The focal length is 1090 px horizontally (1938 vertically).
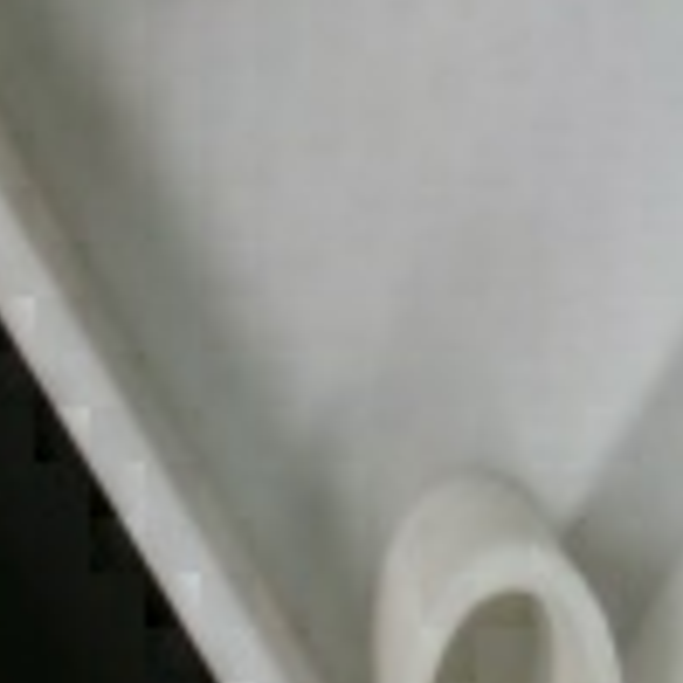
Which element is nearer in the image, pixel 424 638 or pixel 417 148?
pixel 424 638

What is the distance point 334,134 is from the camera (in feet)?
0.544

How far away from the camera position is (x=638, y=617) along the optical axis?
179mm

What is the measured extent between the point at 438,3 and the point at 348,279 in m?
0.027

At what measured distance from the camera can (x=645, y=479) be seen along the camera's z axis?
17.7 cm

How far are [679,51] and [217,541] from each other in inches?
3.28

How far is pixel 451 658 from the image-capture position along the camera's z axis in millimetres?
174

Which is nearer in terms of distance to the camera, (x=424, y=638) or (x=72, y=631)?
(x=424, y=638)

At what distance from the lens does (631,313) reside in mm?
175

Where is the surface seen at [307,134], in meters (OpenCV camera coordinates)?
(-0.005, -0.018, 0.165)

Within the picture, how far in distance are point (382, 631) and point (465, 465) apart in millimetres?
22

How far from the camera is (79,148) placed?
16.1 cm

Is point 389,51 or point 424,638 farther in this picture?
point 389,51

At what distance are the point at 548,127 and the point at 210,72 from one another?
52 mm

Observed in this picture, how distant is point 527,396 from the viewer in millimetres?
174

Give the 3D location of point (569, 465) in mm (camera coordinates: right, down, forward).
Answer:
(37, 11, 176)

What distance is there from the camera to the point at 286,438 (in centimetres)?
16.9

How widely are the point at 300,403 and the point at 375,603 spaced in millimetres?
22

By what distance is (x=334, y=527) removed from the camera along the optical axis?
6.74 inches

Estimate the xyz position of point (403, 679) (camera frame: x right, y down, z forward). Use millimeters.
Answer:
(9, 26, 149)
